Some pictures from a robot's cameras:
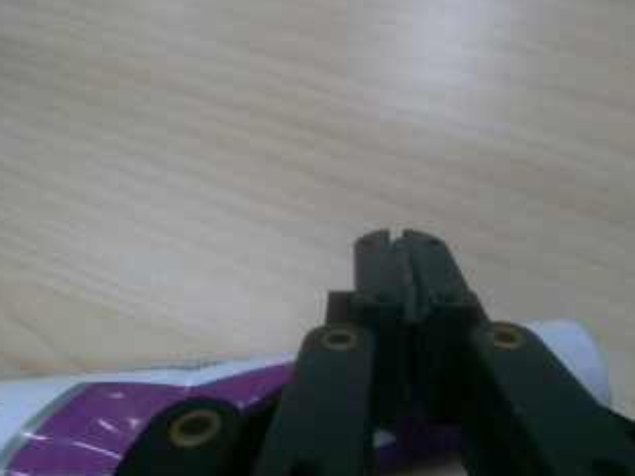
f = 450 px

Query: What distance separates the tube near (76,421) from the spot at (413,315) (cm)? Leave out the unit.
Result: 8.3
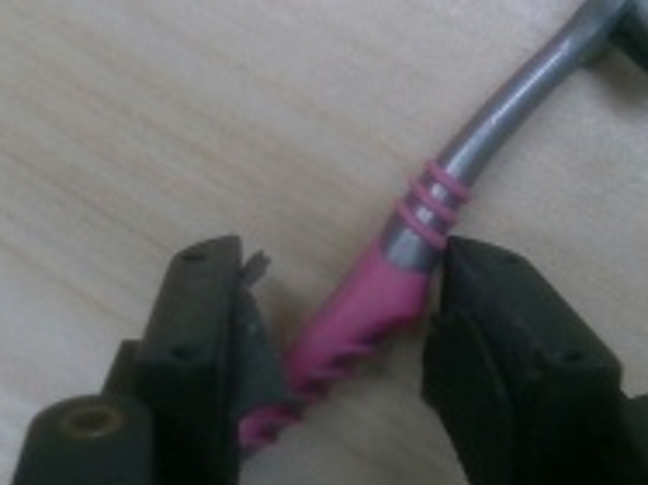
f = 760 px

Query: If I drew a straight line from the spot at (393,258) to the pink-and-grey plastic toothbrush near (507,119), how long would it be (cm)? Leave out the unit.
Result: 2.6
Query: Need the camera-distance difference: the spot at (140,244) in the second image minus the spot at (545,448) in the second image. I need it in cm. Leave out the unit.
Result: 4.4
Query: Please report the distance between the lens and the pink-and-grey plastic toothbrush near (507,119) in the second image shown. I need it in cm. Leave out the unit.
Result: 11.0
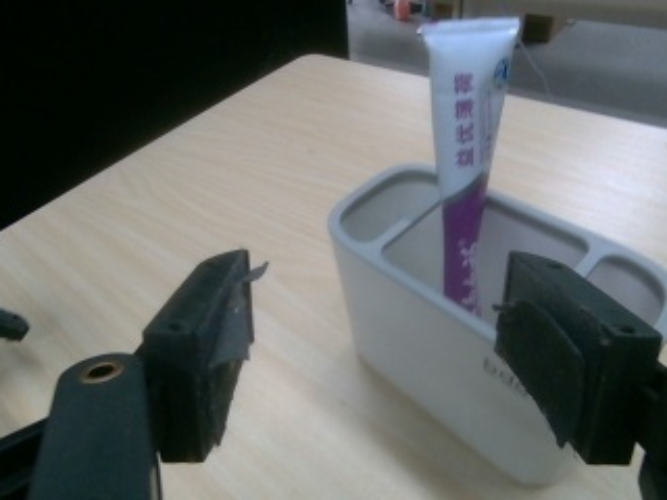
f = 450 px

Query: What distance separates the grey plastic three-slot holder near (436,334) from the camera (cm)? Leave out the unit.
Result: 19.5
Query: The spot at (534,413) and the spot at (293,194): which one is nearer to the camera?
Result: spot at (534,413)
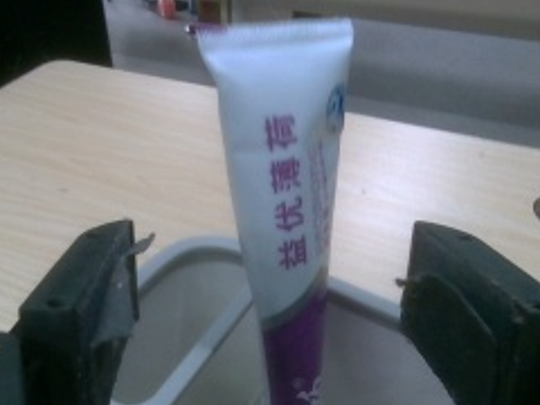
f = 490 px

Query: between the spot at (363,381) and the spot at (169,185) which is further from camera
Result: spot at (169,185)
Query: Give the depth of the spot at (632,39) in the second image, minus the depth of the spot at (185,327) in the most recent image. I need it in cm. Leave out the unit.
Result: -5.6
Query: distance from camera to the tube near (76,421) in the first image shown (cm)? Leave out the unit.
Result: 10.7
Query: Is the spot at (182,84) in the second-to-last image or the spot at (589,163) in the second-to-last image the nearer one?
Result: spot at (589,163) in the second-to-last image
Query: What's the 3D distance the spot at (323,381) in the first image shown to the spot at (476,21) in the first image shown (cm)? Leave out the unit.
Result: 19.7
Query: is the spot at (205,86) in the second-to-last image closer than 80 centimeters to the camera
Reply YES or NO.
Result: NO
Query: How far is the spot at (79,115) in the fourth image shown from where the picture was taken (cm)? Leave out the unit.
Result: 46.7
